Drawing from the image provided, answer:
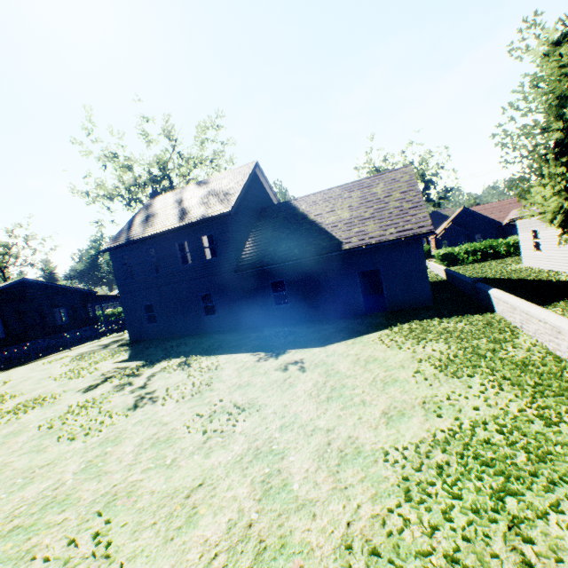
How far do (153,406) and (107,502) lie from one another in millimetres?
3576

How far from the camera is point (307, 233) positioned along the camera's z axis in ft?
54.2

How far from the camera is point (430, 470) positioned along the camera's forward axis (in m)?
3.85

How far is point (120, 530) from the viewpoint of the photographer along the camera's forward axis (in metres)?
3.88

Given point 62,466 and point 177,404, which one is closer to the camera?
point 62,466

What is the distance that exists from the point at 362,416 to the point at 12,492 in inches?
261

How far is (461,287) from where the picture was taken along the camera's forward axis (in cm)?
1546

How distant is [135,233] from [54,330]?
50.7 ft

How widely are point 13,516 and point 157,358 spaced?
8.80 metres

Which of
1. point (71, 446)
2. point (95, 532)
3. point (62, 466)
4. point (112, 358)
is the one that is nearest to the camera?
point (95, 532)

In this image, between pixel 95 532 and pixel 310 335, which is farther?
pixel 310 335

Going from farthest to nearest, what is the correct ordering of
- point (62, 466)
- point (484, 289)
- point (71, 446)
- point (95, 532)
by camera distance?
1. point (484, 289)
2. point (71, 446)
3. point (62, 466)
4. point (95, 532)

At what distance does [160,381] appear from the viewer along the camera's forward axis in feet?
33.2

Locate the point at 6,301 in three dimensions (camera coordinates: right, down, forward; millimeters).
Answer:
(-23575, 1471, 24141)

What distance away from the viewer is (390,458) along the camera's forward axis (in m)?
4.22

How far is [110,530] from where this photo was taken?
12.8 feet

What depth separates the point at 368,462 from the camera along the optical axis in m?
4.22

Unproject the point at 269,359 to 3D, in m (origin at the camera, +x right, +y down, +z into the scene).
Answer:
(-0.52, 2.70, 10.11)

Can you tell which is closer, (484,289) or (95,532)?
(95,532)

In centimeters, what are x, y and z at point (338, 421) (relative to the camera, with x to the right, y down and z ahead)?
(105, 264, 546)

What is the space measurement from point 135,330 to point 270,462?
19229 millimetres

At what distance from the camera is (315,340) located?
11.5m

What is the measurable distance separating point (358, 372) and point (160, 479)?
16.4ft
